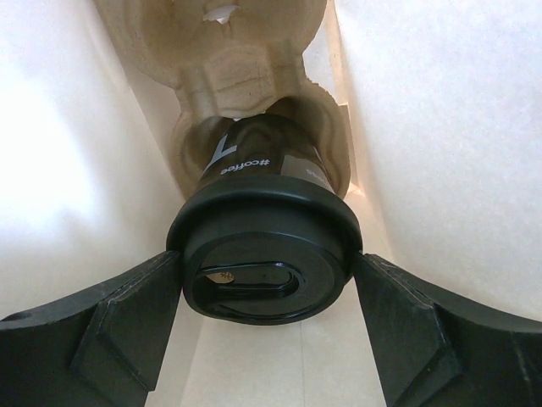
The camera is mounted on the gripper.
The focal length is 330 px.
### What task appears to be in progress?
The gripper appears to be placing a lidded coffee cup into a moulded-pulp carrier or removing it from one.

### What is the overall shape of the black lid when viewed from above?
Round

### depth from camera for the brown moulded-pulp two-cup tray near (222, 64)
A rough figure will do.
145 mm

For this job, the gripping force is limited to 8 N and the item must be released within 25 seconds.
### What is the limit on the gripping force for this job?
The gripping force is limited to 8 N.

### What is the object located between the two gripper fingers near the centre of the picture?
Cup

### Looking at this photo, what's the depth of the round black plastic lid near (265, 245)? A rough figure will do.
113 mm

